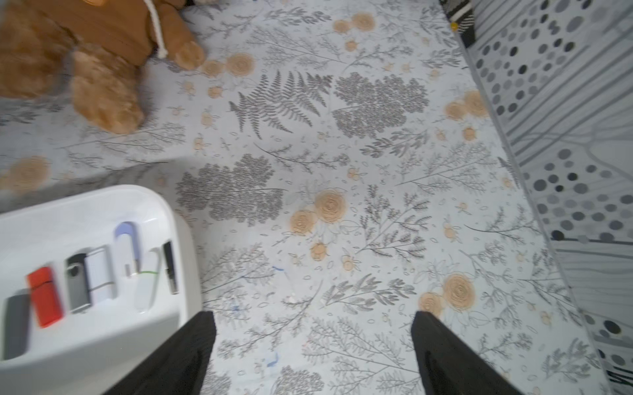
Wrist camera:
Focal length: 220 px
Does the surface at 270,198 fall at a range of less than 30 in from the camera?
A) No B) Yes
B
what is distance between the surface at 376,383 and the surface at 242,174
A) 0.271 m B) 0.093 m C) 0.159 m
A
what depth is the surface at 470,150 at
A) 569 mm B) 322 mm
B
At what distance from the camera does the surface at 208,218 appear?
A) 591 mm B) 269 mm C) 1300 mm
B
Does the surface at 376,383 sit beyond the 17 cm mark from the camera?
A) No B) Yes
B
